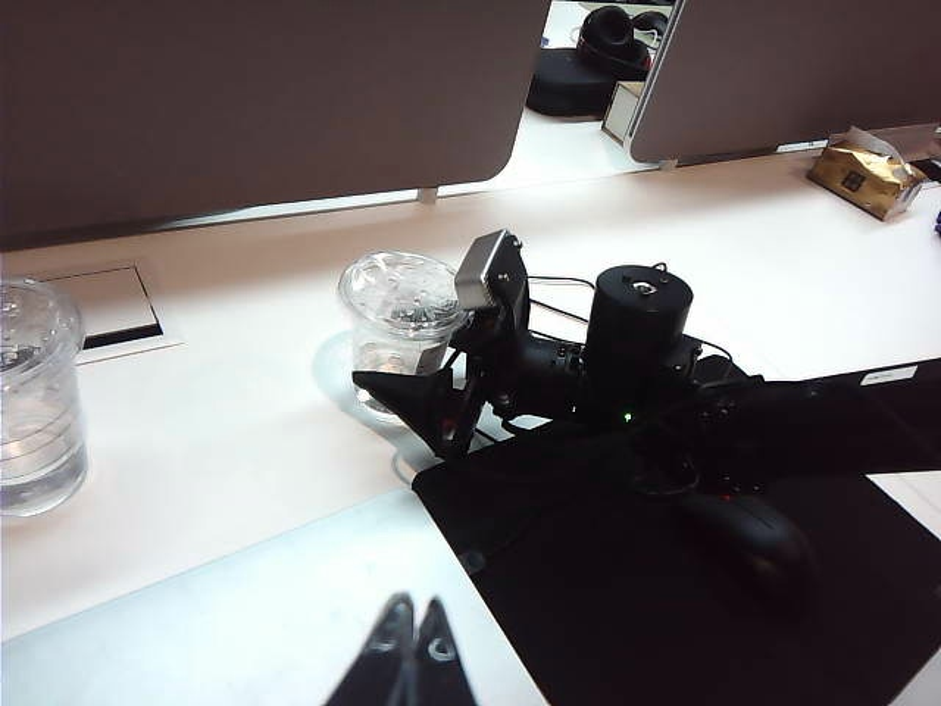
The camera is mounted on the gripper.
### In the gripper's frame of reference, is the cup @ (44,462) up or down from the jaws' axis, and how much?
down: 6.4 in

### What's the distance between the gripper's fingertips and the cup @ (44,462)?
15.0 in

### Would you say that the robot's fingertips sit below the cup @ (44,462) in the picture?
yes

